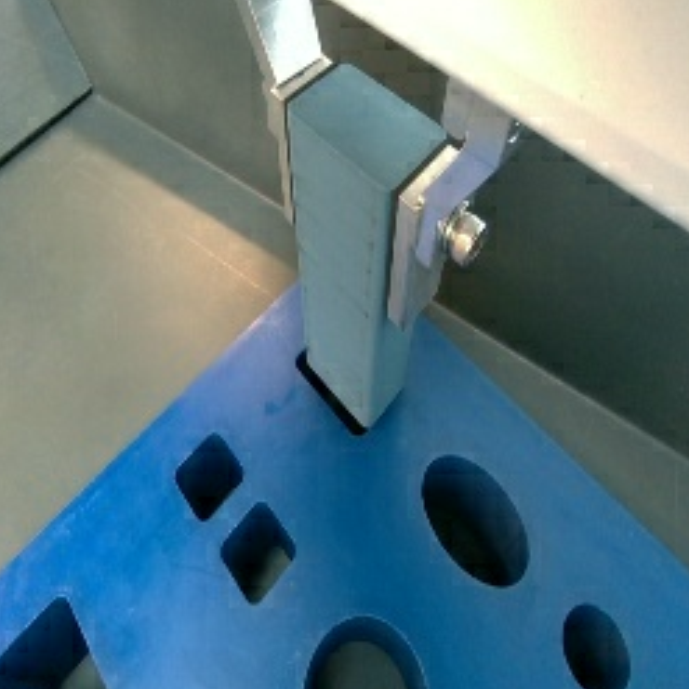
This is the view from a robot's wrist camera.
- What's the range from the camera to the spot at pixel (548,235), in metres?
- Roughly 0.23 metres from the viewpoint.
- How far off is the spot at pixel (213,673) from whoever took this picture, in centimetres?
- I'd estimate 15 centimetres.
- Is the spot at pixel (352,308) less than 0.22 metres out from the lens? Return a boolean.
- true
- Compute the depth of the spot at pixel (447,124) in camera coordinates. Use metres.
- Somewhere near 0.10 metres.
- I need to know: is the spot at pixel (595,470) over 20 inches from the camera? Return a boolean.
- false
